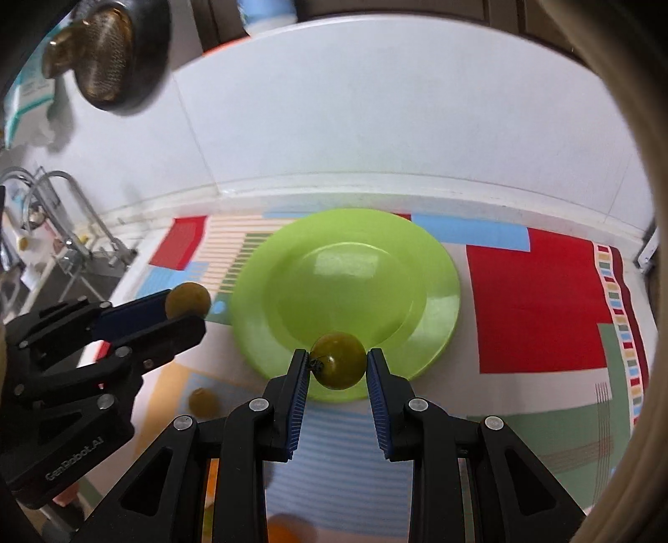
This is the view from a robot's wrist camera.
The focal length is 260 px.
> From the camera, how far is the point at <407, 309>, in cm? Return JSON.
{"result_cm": 22}
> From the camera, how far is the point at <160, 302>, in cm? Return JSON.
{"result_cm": 12}
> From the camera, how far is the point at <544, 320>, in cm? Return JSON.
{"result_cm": 20}
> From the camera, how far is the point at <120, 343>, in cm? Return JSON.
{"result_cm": 8}
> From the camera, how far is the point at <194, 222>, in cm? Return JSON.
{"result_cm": 35}
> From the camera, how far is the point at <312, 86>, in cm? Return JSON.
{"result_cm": 20}
